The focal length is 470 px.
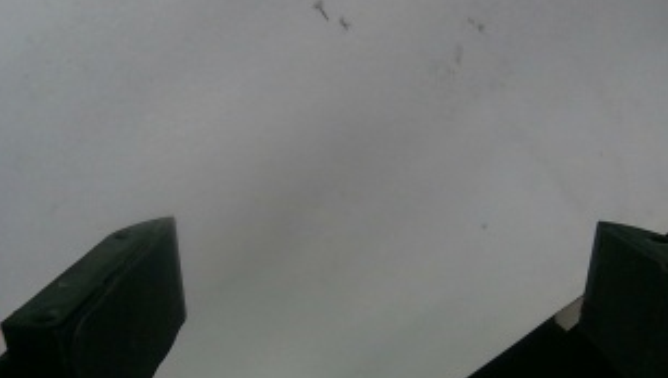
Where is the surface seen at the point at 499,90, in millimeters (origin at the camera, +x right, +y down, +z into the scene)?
(66, -39, 190)

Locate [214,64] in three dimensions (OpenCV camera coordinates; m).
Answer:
(-0.046, -0.047, 0.182)

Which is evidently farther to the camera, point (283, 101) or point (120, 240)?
point (283, 101)

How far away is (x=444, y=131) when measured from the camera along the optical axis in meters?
0.19

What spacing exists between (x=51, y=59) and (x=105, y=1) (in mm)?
30

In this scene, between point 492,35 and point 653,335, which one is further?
point 492,35

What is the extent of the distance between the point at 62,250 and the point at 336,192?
4.46 inches

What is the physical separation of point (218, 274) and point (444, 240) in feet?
0.31

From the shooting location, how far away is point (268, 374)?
20.3cm

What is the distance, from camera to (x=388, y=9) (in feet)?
0.60

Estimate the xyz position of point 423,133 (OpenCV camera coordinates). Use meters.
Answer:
(0.036, -0.022, 0.191)

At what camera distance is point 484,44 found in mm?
187

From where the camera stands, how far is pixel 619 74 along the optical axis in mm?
193

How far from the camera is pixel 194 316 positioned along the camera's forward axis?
19.7 centimetres

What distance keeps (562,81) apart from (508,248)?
7.2 cm

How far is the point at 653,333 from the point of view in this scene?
0.08 metres

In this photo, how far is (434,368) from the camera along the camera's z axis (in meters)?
0.21

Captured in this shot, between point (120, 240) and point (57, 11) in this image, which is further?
point (57, 11)

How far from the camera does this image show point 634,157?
19.9cm

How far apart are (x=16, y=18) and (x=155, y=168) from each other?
72mm

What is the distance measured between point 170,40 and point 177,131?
34 millimetres
